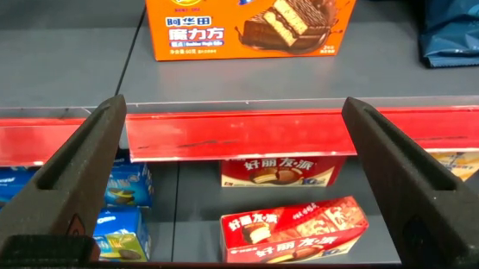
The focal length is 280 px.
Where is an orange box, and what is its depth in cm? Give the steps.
Location: (248, 6)
Edge pixels: (147, 9), (352, 9)
Apparent span = 352 − 147 = 205 px
Physical span ≈ 16.8 cm
Distance = focal length × physical span ÷ apparent span = 280 × 16.8 ÷ 205 = 22.9 cm
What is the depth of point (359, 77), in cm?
23.9
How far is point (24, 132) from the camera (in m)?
0.21
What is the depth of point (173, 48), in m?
0.25
